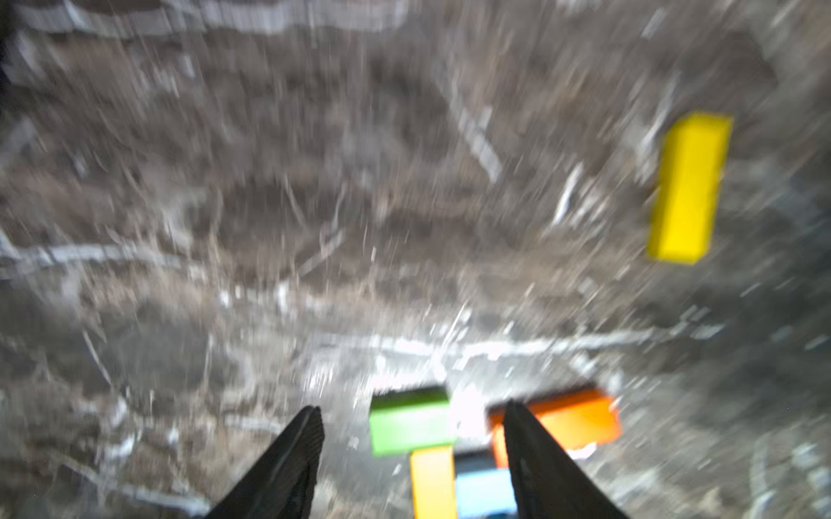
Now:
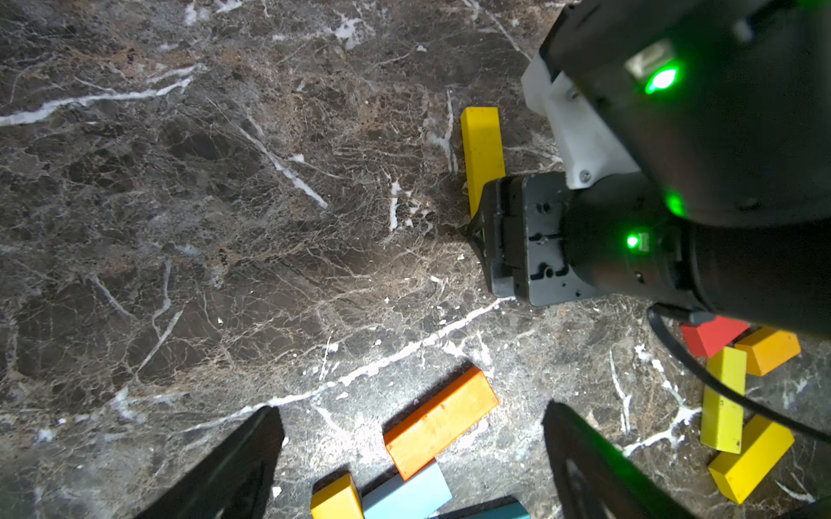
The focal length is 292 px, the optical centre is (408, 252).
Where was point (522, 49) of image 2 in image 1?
[784, 45]
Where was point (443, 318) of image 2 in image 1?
[584, 325]
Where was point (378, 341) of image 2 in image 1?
[509, 326]
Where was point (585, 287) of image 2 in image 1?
moved
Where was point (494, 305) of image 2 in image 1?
[644, 334]
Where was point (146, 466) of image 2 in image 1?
[287, 356]
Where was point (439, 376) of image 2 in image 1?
[558, 384]
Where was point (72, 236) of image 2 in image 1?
[275, 136]
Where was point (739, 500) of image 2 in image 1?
out of view
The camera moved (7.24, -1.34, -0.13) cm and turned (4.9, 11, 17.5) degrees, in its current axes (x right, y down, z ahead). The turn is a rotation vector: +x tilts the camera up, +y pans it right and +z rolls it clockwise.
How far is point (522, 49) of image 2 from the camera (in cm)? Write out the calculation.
Match in image 1: (784, 45)
Lens distortion: small, but non-square pixels can throw off triangulation
Estimated depth ≈ 27.8 cm
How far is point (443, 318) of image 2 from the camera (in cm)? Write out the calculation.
Match in image 1: (584, 325)
Lens distortion: small
Without the rotation = (584, 325) rotated by (-4.9, -11, -17.5) degrees = (533, 299)
Disparity in x = 533 - 443 = 90 px
Pixels from centre = 533 - 408 = 125 px
Depth = (focal length × move right - pixels from centre × move ahead) / disparity = (292 × 7.24 - 125 × (-0.13)) / 90 = (2114.08 - (-16.25)) / 90 = 2130.33 / 90 = 23.7 cm
